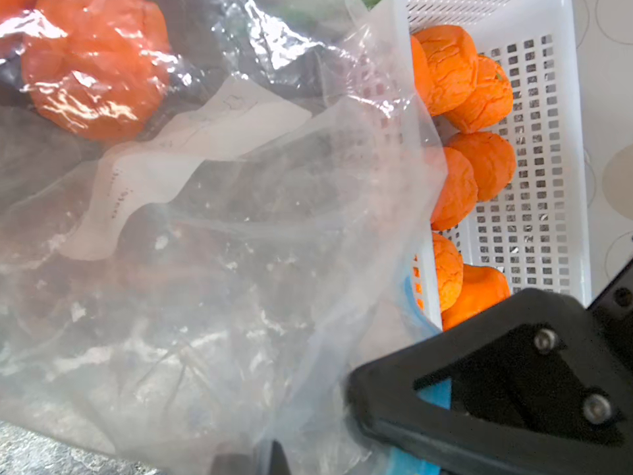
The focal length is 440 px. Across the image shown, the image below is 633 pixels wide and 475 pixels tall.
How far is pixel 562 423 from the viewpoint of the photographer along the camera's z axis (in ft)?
0.458

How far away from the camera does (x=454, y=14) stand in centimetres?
39.6

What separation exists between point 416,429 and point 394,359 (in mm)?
19

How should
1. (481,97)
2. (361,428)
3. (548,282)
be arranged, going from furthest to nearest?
1. (548,282)
2. (481,97)
3. (361,428)

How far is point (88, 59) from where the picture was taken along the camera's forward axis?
18.4 centimetres

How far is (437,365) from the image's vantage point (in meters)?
0.133

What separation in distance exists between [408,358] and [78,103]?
0.173 metres

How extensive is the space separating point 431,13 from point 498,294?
233 mm

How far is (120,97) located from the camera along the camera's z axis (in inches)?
7.73

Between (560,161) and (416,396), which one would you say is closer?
(416,396)

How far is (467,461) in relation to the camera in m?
0.116

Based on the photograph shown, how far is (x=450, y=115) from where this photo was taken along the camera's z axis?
429 millimetres

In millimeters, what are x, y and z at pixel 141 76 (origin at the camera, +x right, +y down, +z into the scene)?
(-85, -73, 200)

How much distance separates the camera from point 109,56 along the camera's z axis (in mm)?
188

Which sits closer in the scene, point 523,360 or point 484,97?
point 523,360

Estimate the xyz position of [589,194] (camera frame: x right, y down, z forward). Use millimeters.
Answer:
(394, -63, 724)

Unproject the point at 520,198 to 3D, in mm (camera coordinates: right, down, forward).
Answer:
(202, -39, 488)

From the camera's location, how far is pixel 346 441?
11.5cm

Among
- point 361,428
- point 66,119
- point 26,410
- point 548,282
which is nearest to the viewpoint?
point 361,428

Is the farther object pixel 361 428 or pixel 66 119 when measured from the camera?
pixel 66 119

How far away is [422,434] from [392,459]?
0.010m

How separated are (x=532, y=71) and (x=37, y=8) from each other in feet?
1.450
